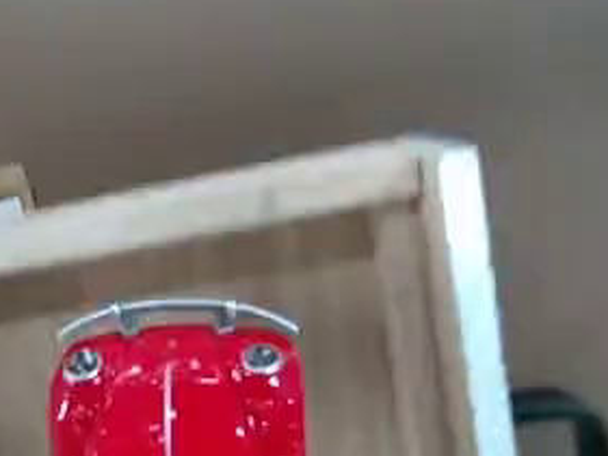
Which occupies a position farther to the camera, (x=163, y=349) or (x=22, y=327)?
(x=22, y=327)

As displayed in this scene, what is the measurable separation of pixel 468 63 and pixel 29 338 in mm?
219

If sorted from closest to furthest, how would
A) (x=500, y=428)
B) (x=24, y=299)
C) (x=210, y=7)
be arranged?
(x=500, y=428)
(x=24, y=299)
(x=210, y=7)

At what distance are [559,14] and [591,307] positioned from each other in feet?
0.419

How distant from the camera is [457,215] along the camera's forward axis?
0.194 m

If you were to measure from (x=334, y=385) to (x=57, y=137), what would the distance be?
0.186 metres

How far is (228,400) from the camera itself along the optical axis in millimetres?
137

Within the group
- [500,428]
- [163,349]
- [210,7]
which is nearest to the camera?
[163,349]

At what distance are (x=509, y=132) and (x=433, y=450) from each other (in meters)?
0.166

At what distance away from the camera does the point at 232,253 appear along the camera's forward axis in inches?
9.82

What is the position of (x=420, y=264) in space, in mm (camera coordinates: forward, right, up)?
(218, 29, -10)

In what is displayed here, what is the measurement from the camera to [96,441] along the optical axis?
133 millimetres

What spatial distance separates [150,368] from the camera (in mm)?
140

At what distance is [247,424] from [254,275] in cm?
11.6

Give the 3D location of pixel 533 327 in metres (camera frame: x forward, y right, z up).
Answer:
(0.383, 0.102, -0.045)

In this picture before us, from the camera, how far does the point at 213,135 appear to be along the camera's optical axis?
0.370m

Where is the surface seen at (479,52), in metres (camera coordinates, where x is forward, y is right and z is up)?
(0.367, 0.073, 0.073)

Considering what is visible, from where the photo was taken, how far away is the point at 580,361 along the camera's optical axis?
38.6cm

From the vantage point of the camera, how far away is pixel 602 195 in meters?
0.376

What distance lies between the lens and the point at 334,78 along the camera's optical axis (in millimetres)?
367

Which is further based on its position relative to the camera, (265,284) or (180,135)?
(180,135)

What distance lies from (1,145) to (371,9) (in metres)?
0.172

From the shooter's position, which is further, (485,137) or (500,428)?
(485,137)
